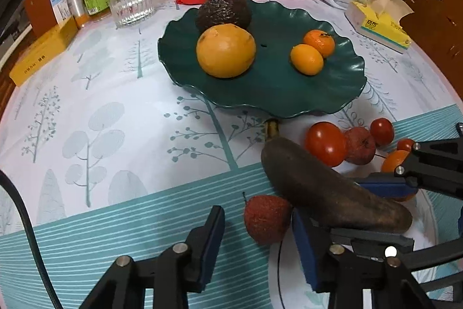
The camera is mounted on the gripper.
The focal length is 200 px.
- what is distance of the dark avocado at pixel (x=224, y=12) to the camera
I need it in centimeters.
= 15.6
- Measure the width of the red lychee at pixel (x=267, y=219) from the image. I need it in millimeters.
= 28
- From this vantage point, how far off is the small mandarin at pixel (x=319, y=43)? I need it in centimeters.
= 18.9
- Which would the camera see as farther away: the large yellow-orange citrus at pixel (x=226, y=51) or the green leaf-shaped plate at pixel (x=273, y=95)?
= green leaf-shaped plate
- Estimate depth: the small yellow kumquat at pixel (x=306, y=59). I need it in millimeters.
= 174
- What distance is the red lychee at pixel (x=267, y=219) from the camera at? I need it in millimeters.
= 107
